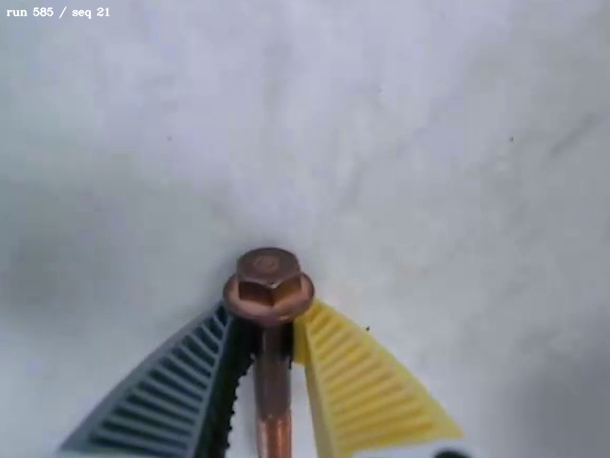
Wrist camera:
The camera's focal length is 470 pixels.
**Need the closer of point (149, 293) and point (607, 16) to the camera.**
Point (607, 16).

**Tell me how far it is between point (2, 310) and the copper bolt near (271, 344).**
Approx. 8.1 cm.

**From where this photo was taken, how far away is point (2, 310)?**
Approx. 13.5 cm.

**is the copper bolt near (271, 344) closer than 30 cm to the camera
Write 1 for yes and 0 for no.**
1

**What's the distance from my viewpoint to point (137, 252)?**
Approx. 12.8 cm.

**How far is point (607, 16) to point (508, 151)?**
Approx. 3.5 cm.

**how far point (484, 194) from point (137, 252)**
Approx. 9.2 cm.

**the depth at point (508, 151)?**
Approx. 11.7 cm.

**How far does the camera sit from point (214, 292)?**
Approx. 13.1 cm.

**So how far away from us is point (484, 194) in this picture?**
Approx. 12.1 cm.

